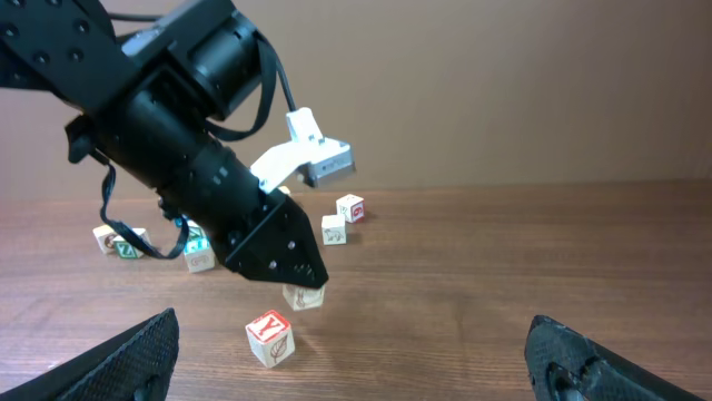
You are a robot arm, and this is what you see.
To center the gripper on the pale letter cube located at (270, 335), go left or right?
Left
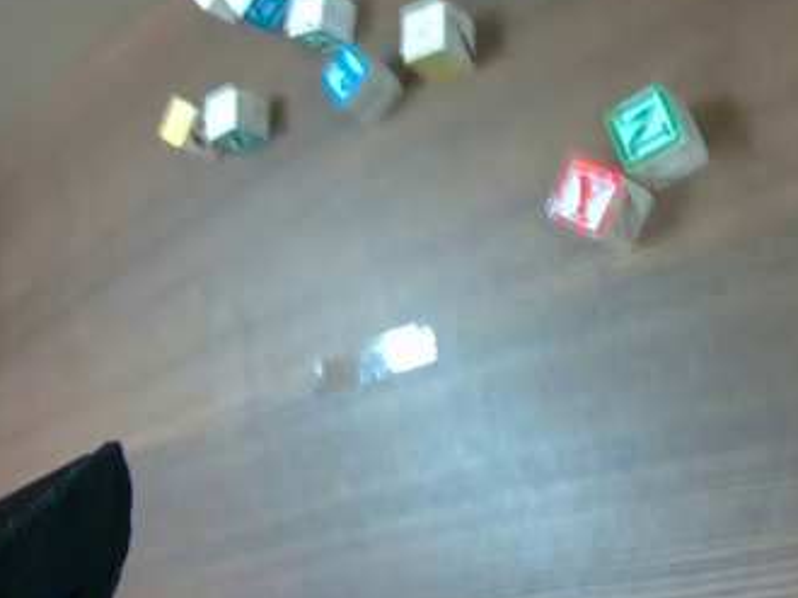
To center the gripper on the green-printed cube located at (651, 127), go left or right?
Right
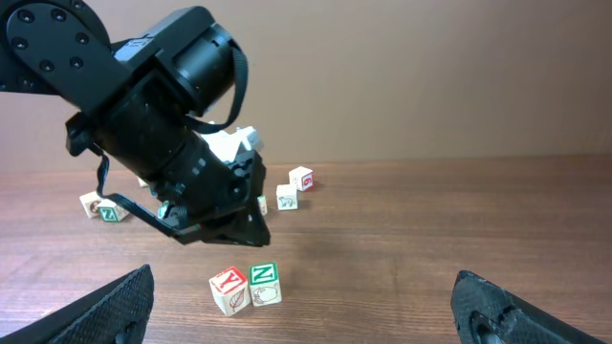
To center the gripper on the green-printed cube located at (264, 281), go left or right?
Left
